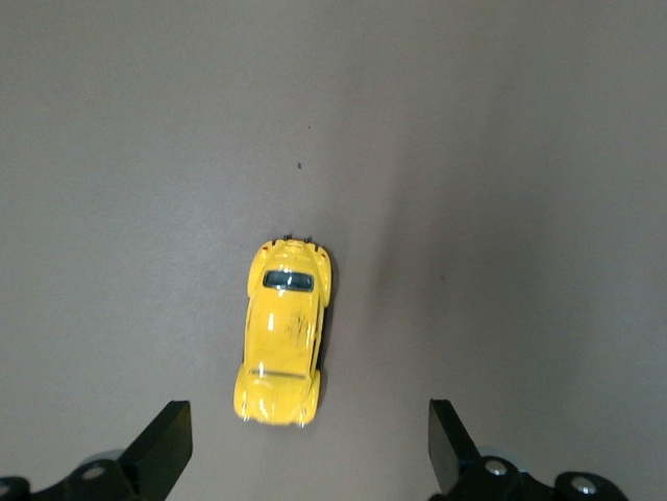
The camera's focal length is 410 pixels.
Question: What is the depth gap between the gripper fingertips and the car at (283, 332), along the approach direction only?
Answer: 45 millimetres more.

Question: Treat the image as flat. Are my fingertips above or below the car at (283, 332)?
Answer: The fingertips appear below the car at (283, 332) in the image.

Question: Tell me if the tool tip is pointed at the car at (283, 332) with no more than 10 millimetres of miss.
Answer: No

